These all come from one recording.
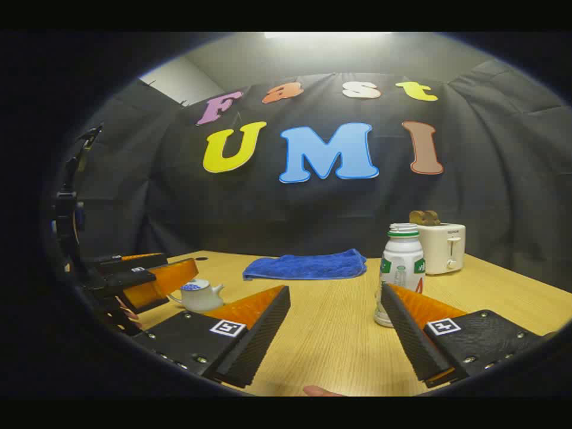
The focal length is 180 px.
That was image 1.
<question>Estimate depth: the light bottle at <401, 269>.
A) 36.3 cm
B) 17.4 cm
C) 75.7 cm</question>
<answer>B) 17.4 cm</answer>
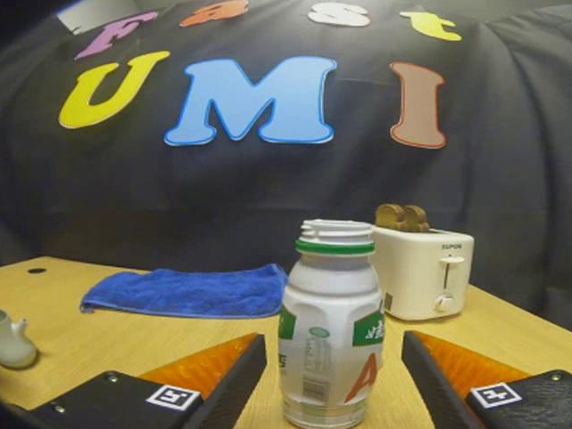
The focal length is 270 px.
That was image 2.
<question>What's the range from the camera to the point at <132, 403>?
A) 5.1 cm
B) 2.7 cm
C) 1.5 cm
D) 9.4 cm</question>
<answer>A) 5.1 cm</answer>
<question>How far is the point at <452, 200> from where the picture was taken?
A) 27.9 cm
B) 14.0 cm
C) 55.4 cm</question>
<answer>C) 55.4 cm</answer>
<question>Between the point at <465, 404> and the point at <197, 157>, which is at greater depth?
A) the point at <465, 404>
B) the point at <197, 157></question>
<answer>B) the point at <197, 157></answer>
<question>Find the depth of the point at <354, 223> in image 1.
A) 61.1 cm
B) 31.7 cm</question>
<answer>A) 61.1 cm</answer>
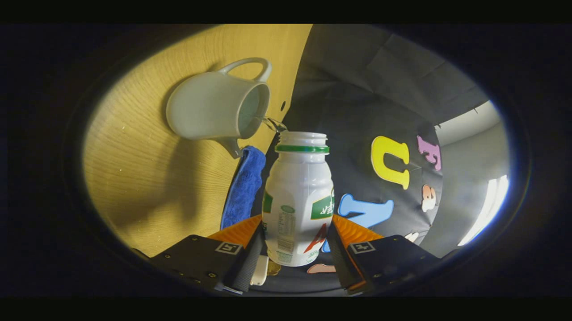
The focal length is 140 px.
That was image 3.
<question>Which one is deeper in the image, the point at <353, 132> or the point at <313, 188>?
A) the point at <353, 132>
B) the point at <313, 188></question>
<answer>A) the point at <353, 132></answer>
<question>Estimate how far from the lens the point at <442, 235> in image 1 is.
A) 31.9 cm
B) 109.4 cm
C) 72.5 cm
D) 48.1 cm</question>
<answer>A) 31.9 cm</answer>
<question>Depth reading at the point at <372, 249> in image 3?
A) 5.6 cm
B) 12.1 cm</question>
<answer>A) 5.6 cm</answer>
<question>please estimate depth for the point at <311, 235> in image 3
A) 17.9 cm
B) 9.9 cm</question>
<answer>B) 9.9 cm</answer>
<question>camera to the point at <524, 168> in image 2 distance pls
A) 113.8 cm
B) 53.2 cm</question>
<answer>B) 53.2 cm</answer>
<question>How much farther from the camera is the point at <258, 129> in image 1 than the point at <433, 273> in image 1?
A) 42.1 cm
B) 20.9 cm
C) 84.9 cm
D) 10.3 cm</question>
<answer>A) 42.1 cm</answer>
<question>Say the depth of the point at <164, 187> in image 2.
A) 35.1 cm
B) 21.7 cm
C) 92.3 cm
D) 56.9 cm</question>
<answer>D) 56.9 cm</answer>
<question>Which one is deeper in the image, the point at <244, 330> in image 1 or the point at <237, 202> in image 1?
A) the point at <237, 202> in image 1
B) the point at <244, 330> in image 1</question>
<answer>A) the point at <237, 202> in image 1</answer>
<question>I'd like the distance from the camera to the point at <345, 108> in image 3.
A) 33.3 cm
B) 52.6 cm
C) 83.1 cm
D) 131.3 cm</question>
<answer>B) 52.6 cm</answer>
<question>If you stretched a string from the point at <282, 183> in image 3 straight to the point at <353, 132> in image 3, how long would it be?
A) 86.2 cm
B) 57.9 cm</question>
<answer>B) 57.9 cm</answer>
